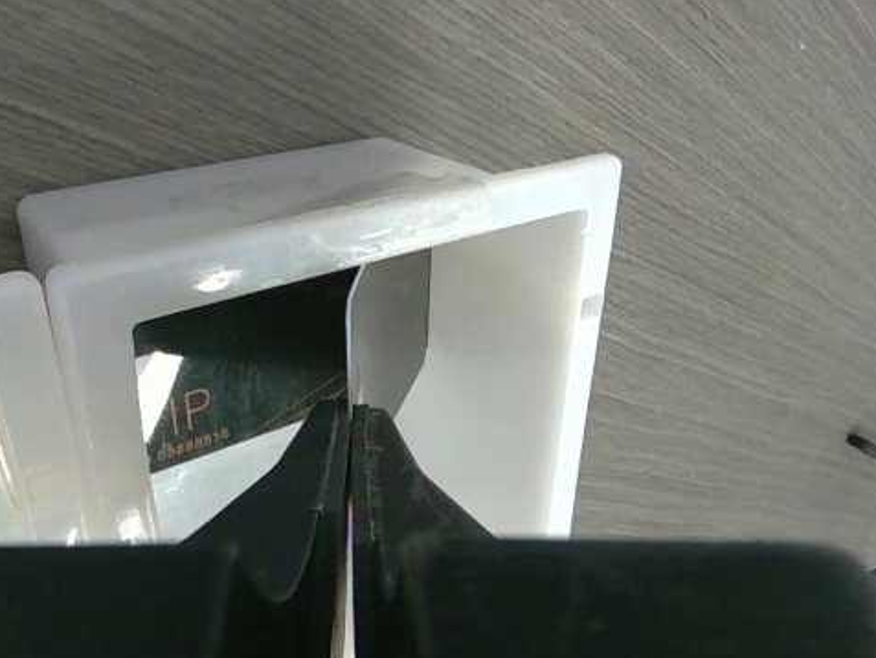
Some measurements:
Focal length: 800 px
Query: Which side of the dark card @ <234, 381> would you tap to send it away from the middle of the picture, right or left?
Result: right
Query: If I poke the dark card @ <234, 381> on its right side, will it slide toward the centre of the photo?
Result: no
